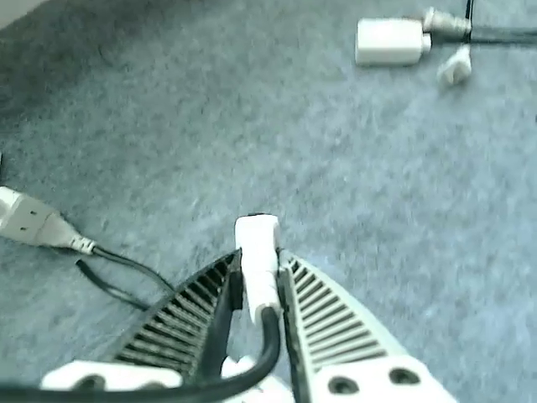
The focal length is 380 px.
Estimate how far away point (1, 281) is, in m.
0.278
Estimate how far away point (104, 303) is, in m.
0.267
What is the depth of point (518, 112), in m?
0.292
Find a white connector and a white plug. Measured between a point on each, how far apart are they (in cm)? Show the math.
White connector: pixel (256, 260), depth: about 12.7 cm
White plug: pixel (456, 70), depth: about 29.4 cm
Offset across the image: about 19.3 cm
Depth offset = 29.4 - 12.7 = 16.7 cm
Straight-line distance = sqrt(offset across the image^2 + depth offset^2) = sqrt(19.3^2 + 16.7^2) = 25.5 cm
